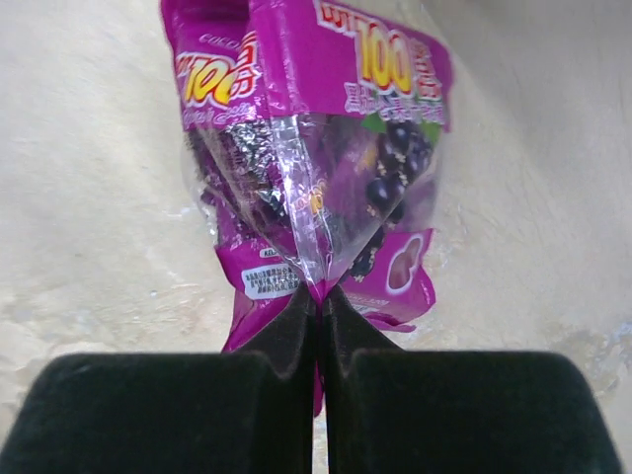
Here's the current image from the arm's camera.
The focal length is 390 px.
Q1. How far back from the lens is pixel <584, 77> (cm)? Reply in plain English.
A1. Measured from the camera, pixel <584, 77> is 26.1 cm away.

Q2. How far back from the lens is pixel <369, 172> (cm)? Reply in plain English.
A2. Measured from the camera, pixel <369, 172> is 13.5 cm away.

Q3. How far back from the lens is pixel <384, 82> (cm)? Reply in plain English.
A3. Measured from the camera, pixel <384, 82> is 14.1 cm away.

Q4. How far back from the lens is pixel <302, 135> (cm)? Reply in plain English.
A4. Measured from the camera, pixel <302, 135> is 11.1 cm away.

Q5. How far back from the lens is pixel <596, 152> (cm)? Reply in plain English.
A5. Measured from the camera, pixel <596, 152> is 27.6 cm away.

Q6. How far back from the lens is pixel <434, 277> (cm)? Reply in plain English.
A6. Measured from the camera, pixel <434, 277> is 28.0 cm away.

